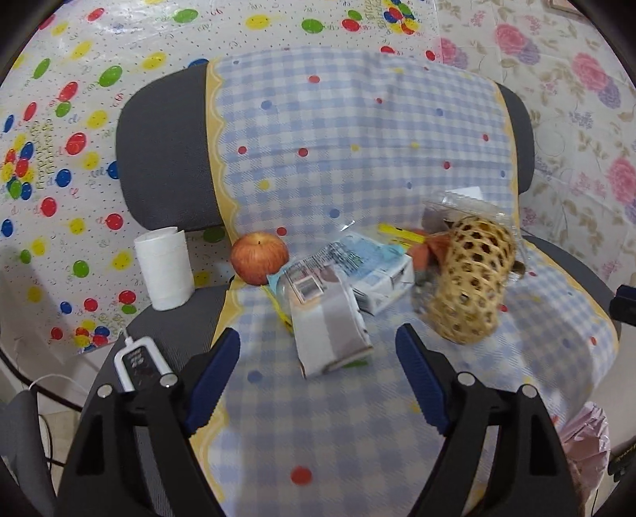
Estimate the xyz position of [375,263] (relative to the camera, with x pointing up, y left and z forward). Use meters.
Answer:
(0.006, -0.064, 0.261)

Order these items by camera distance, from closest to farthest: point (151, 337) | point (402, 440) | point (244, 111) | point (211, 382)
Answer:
point (211, 382) → point (402, 440) → point (151, 337) → point (244, 111)

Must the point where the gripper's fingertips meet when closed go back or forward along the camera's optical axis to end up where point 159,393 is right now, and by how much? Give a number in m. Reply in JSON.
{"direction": "back", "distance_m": 0.070}

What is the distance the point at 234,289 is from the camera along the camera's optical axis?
33.6 cm

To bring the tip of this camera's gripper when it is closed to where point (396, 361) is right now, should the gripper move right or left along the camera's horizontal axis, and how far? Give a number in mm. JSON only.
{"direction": "right", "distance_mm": 72}

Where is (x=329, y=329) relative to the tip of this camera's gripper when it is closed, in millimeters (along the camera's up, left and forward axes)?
(-21, -12, 91)

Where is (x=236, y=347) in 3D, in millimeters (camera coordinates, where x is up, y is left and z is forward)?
(-37, 38, 107)

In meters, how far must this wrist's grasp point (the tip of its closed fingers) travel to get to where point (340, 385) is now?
0.09

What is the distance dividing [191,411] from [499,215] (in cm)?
31.1

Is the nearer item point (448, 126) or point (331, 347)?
point (331, 347)

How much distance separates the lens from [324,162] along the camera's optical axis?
12.24 inches

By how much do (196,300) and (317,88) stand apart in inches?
13.60

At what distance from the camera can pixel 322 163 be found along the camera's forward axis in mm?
311

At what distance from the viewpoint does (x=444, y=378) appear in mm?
72

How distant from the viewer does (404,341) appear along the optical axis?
0.10 meters

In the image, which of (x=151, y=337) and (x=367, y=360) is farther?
(x=151, y=337)

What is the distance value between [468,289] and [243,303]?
0.854ft

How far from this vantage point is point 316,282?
0.863ft

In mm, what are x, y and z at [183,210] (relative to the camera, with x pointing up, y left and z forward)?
(85, 197, 315)

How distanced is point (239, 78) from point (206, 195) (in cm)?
18.3

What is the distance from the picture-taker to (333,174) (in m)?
0.32

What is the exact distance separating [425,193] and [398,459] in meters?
0.38

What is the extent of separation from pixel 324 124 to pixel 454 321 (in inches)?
11.17

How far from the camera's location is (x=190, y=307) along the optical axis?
1.001 feet

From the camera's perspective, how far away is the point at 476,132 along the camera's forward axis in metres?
0.33

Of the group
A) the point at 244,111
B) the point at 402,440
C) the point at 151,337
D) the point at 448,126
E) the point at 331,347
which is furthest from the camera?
the point at 448,126

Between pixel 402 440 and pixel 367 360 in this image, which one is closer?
pixel 402 440
